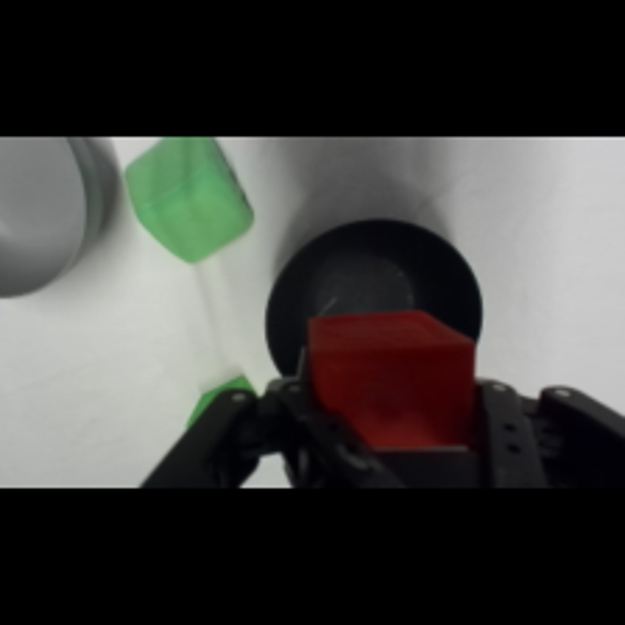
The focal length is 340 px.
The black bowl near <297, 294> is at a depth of 30.6cm.
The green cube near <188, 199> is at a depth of 26.1cm.
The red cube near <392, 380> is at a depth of 10.9cm.
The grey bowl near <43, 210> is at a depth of 30.9cm.
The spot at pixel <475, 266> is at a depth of 31.4cm.
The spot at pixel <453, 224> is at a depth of 30.2cm.
